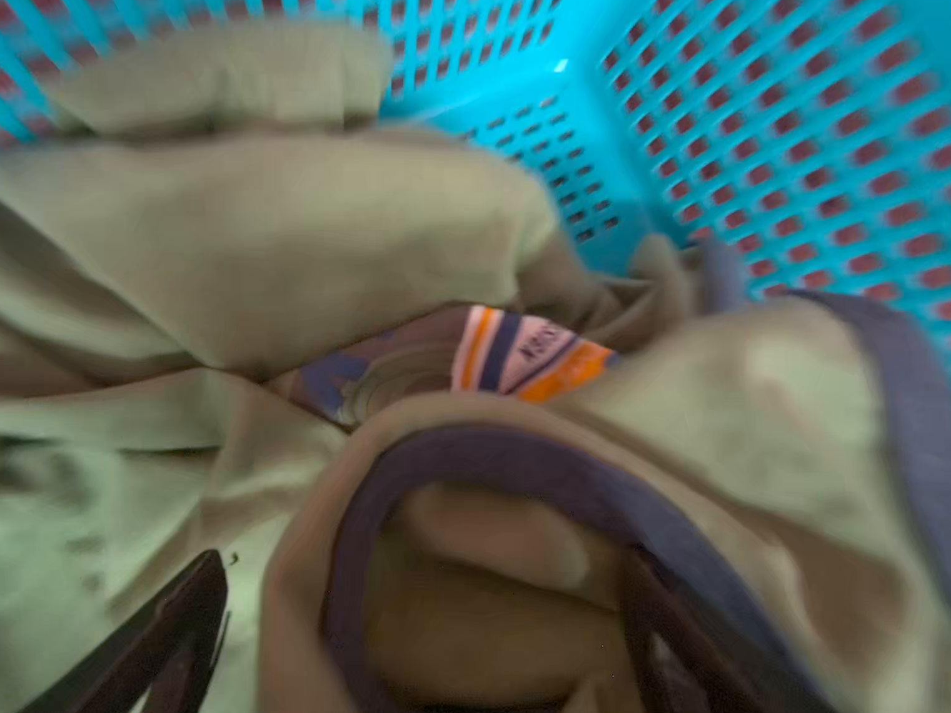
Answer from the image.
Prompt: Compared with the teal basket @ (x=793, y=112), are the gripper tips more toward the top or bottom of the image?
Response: Bottom.

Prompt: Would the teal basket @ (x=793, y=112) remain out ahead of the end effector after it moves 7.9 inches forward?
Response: No.

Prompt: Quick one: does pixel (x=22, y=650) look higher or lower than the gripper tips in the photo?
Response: Lower.

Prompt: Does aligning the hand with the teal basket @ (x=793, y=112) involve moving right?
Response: Yes.

